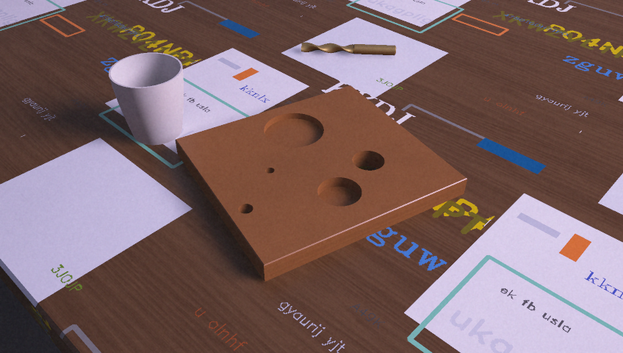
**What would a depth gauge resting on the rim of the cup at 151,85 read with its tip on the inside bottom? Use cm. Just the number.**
4.5

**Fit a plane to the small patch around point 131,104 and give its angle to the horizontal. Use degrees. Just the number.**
84

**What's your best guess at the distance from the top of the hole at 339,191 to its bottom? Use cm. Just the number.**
0.7

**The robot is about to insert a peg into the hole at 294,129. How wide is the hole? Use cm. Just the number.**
4.0

